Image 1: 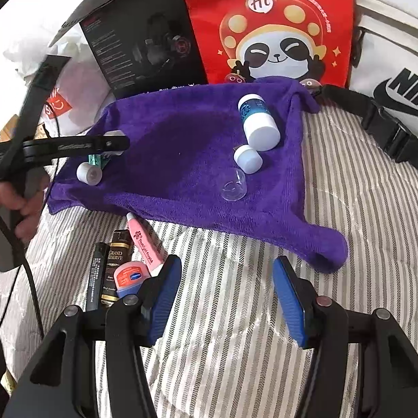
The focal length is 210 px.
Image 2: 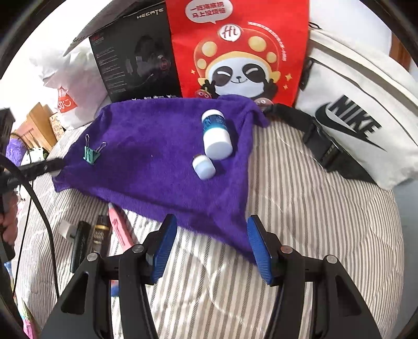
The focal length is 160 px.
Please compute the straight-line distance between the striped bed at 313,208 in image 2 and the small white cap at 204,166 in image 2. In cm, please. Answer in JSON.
{"result_cm": 15.0}
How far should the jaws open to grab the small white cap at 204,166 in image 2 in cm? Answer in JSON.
{"result_cm": 2.4}
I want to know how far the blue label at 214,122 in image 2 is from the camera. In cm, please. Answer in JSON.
{"result_cm": 21.5}
